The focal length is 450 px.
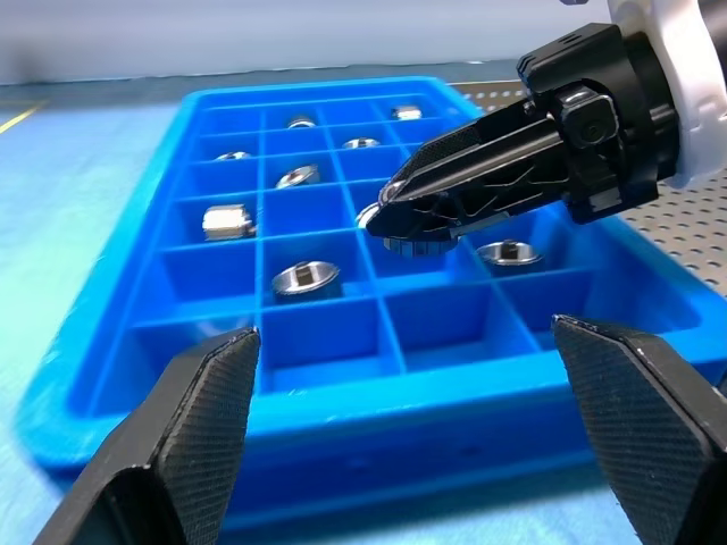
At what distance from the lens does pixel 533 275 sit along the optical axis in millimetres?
195

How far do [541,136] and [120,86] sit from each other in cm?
61.5

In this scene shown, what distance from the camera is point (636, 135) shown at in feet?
0.456

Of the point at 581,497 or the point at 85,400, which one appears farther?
the point at 581,497

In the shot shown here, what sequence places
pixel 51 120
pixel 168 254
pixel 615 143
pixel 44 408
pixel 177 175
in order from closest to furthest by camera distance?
pixel 44 408
pixel 615 143
pixel 168 254
pixel 177 175
pixel 51 120

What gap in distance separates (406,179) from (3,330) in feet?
0.742

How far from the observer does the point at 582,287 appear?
20.3cm

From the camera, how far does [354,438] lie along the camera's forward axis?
0.127 metres

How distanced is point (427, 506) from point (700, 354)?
99 millimetres

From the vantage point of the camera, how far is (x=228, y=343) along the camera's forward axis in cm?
9.0

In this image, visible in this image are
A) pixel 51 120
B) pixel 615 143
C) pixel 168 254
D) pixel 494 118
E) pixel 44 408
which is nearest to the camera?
pixel 44 408

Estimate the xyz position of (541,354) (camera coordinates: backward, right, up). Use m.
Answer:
(-0.133, 0.052, -0.024)

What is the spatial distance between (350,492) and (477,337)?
95mm

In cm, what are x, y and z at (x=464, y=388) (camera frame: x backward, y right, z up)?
(-12.5, 2.8, -3.2)

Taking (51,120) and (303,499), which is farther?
(51,120)

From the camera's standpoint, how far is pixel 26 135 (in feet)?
1.502

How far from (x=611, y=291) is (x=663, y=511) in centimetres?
14.0

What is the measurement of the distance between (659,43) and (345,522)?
0.178 meters

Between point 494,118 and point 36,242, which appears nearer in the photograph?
point 494,118

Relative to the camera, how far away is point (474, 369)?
130 millimetres

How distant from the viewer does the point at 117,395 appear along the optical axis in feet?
0.485

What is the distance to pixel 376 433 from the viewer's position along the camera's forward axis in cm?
12.6

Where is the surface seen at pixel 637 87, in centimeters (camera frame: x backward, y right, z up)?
(-13.4, 8.2, 5.7)
